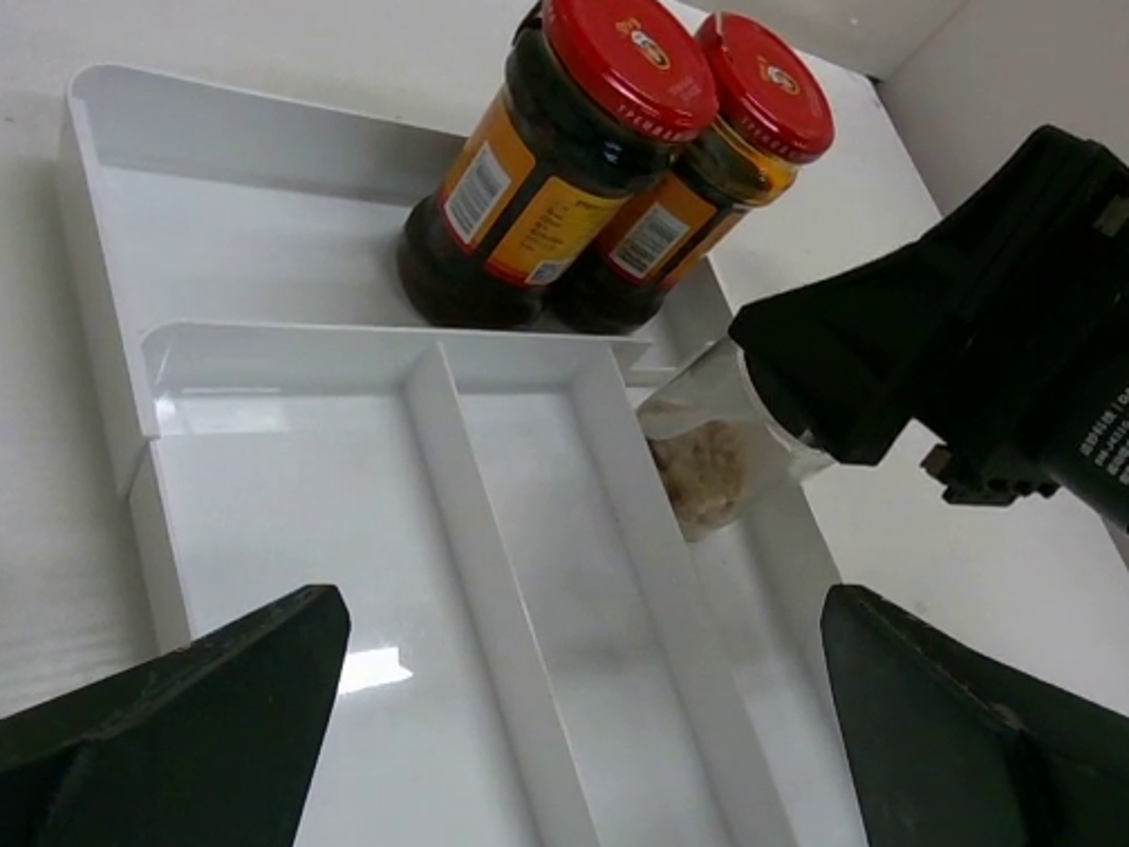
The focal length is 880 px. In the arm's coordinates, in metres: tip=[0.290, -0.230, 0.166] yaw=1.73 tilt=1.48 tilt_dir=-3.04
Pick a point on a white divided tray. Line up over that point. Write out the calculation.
White divided tray: at (583, 818)
Going straight down, the gripper lands at: (300, 796)
Error right in the image ~ 0.081 m
Error up in the image ~ -0.001 m
Image right, in the arm's axes = (cos(yaw), sin(yaw)) = (cos(1.73), sin(1.73)) = (-0.159, 0.987)
Image up, in the arm's axes = (-sin(yaw), cos(yaw)) = (-0.987, -0.159)
Move = error right * image right + error up * image up = 0.081 * (-0.159, 0.987) + (-0.001) * (-0.987, -0.159) = (-0.012, 0.080) m
Target = tip + move = (0.290, -0.230) + (-0.012, 0.080) = (0.278, -0.150) m
Length of the move = sqrt((-0.012)**2 + 0.080**2) = 0.081 m
Lined up before moving (within 0.02 m)? 0.081 >= 0.02, so no
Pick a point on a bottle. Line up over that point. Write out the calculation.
Bottle: at (722, 451)
Going straight down, the gripper lands at: (300, 796)
Error right in the image ~ 0.116 m
Error up in the image ~ 0.133 m
Image right, in the arm's axes = (cos(yaw), sin(yaw)) = (cos(1.73), sin(1.73)) = (-0.159, 0.987)
Image up, in the arm's axes = (-sin(yaw), cos(yaw)) = (-0.987, -0.159)
Move = error right * image right + error up * image up = 0.116 * (-0.159, 0.987) + 0.133 * (-0.987, -0.159) = (-0.150, 0.093) m
Target = tip + move = (0.290, -0.230) + (-0.150, 0.093) = (0.140, -0.137) m
Length of the move = sqrt((-0.150)**2 + 0.093**2) = 0.176 m
Lined up before moving (within 0.02 m)? 0.176 >= 0.02, so no
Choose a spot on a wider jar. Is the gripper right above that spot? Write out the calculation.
Wider jar: at (608, 92)
Going straight down, the gripper lands at: (300, 796)
Error right in the image ~ 0.013 m
Error up in the image ~ 0.181 m
Image right, in the arm's axes = (cos(yaw), sin(yaw)) = (cos(1.73), sin(1.73)) = (-0.159, 0.987)
Image up, in the arm's axes = (-sin(yaw), cos(yaw)) = (-0.987, -0.159)
Move = error right * image right + error up * image up = 0.013 * (-0.159, 0.987) + 0.181 * (-0.987, -0.159) = (-0.181, -0.016) m
Target = tip + move = (0.290, -0.230) + (-0.181, -0.016) = (0.109, -0.246) m
Length of the move = sqrt((-0.181)**2 + (-0.016)**2) = 0.182 m
Lined up (within 0.02 m)? 0.182 >= 0.02, so no
